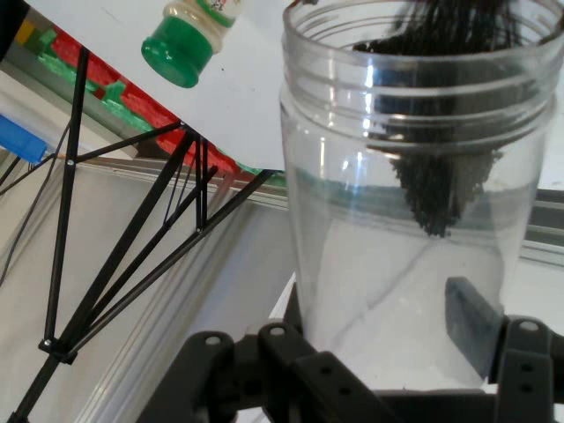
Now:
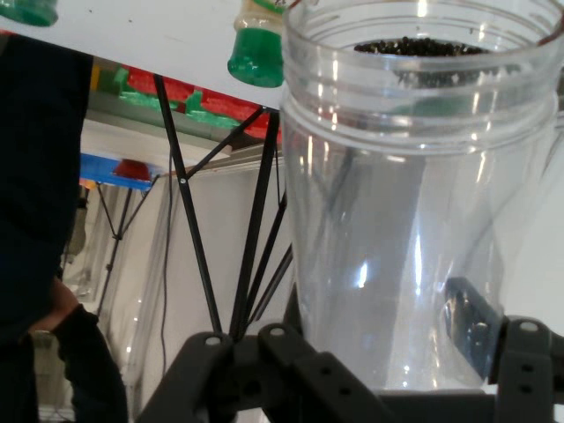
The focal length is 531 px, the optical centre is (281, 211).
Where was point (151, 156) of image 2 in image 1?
[51, 131]
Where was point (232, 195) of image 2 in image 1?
[121, 200]
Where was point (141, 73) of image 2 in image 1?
[69, 41]
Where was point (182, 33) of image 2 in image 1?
[120, 13]
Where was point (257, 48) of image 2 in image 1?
[178, 41]
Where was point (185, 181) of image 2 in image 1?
[73, 163]
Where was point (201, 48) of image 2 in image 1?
[135, 35]
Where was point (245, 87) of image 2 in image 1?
[167, 93]
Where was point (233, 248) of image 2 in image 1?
[101, 253]
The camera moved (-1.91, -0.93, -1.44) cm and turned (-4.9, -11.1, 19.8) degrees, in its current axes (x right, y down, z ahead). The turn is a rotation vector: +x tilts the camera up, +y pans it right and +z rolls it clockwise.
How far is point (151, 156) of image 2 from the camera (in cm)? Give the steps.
Same point in image 1: (51, 131)
Lens distortion: small
With the camera's turn undone = (51, 131) rotated by (4.9, 11.1, -19.8) degrees = (142, 153)
Disparity in x = 142 - 151 = -9 px, too small to triangulate
Depth by eye ≈ 161.1 cm
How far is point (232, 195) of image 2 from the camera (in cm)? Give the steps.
Same point in image 1: (121, 200)
Lens distortion: small
With the camera's turn undone = (121, 200) rotated by (4.9, 11.1, -19.8) degrees = (224, 192)
Disparity in x = 224 - 232 = -8 px, too small to triangulate
Depth by eye ≈ 184.4 cm
